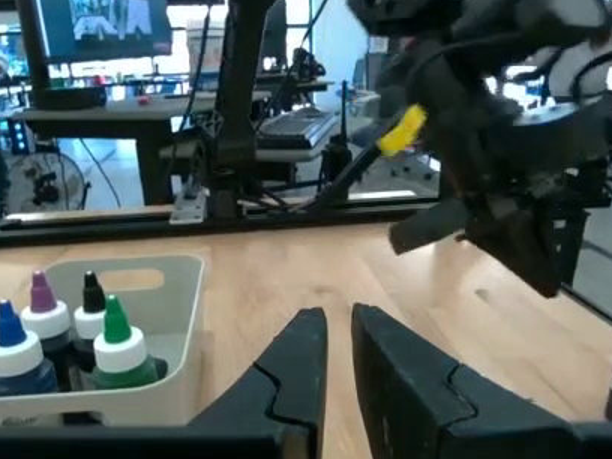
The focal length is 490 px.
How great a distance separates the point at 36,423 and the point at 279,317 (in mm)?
268

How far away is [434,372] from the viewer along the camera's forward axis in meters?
0.073

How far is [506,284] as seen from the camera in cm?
55.0

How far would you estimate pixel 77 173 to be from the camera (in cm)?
322.8

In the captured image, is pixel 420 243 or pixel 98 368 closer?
pixel 98 368

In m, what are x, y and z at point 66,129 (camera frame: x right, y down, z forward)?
(-0.579, -0.241, 1.154)

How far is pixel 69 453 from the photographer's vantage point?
35 millimetres

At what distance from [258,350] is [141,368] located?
7.07 inches

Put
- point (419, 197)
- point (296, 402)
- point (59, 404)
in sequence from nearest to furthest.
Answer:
point (296, 402), point (59, 404), point (419, 197)

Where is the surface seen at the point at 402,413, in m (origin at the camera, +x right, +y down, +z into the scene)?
(0.015, 0.028, 0.073)

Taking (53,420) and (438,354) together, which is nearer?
(438,354)

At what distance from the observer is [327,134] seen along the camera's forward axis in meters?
1.131

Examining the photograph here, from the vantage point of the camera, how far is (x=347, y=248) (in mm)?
667

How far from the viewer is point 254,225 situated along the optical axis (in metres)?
0.747

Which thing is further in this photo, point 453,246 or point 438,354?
point 453,246

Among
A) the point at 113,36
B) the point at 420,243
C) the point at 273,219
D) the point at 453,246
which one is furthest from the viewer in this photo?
the point at 113,36

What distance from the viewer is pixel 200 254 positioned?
0.662 metres

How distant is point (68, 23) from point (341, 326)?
3.563 ft

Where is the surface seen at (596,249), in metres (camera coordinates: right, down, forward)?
(1.729, 0.121, 2.941)

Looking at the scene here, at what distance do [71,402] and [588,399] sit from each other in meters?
0.353

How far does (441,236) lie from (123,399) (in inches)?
8.35

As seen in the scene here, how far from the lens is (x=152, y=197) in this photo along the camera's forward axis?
1.116 m

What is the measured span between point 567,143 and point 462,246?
374mm
